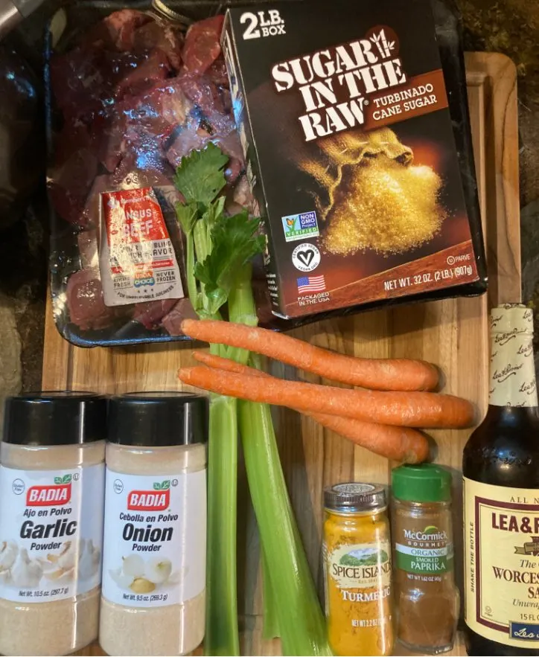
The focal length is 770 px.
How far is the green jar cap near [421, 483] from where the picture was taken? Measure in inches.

about 19.1 in

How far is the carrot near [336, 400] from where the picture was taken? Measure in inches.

about 20.0 in

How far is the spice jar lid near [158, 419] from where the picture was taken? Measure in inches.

about 18.3 in

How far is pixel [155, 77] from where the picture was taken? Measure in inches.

about 20.6 in

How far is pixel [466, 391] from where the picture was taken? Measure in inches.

about 20.7 in

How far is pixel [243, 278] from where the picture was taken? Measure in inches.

about 19.9 in

